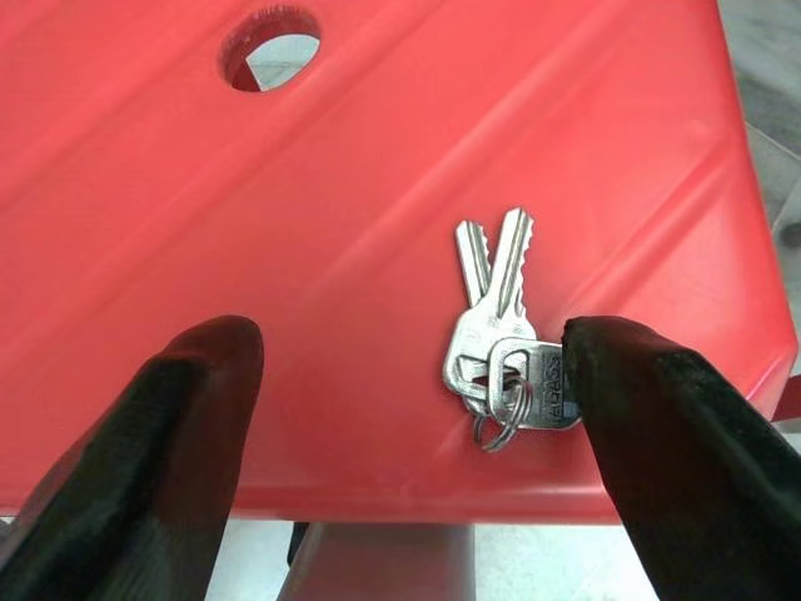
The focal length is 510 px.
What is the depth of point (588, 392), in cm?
8.9
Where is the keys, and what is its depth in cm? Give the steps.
Pixel: (494, 331)
Endpoints: (469, 222), (519, 428)
Size in pixels = √((519 − 469)² + (428 − 222)²) = 212 px
Actual size ≈ 4.6 cm
Depth = focal length × actual size ÷ size in pixels = 510 × 4.6 ÷ 212 = 11.1 cm
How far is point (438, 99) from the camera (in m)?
0.125
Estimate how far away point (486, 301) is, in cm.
10.7
